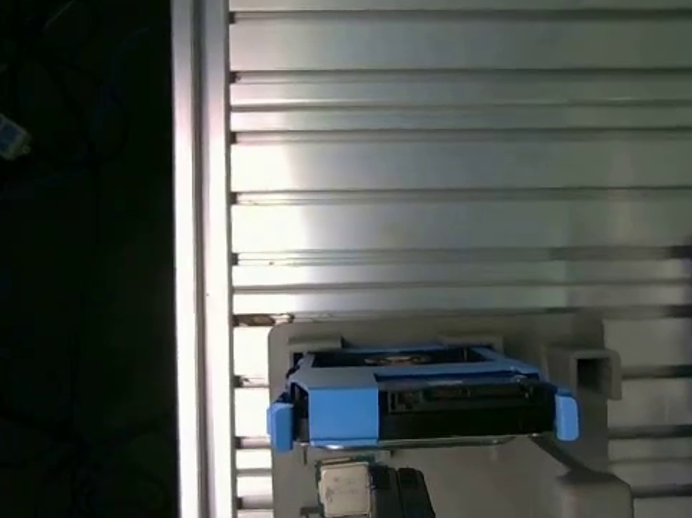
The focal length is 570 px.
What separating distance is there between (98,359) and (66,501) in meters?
0.31

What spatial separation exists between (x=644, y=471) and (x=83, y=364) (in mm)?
1121

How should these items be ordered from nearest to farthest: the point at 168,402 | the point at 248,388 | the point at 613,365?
the point at 613,365, the point at 248,388, the point at 168,402

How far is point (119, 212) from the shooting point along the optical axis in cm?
121.0

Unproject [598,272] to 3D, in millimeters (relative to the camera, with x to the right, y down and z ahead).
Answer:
(167, 9, 372)

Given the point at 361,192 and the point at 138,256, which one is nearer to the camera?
the point at 361,192

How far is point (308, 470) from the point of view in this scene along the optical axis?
1.160 ft

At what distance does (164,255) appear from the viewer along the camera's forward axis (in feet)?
3.96

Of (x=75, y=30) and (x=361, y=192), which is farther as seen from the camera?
(x=75, y=30)

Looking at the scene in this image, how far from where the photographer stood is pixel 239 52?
14.83 inches

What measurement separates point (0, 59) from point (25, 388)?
701mm

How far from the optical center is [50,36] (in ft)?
4.01

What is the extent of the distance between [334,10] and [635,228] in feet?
0.81

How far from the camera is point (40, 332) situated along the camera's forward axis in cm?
119.3

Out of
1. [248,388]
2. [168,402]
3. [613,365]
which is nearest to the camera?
[613,365]

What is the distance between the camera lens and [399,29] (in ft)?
1.24

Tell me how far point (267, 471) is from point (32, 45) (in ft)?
3.98

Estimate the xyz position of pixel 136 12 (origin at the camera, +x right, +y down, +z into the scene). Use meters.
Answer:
(-0.449, -0.531, 1.232)

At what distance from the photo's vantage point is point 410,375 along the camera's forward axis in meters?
0.24

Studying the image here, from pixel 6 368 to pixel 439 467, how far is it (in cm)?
114.0

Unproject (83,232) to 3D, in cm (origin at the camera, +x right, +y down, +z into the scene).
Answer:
(-55.5, -5.6, 120.6)

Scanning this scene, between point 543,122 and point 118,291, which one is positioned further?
point 118,291

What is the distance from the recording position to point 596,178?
14.74 inches
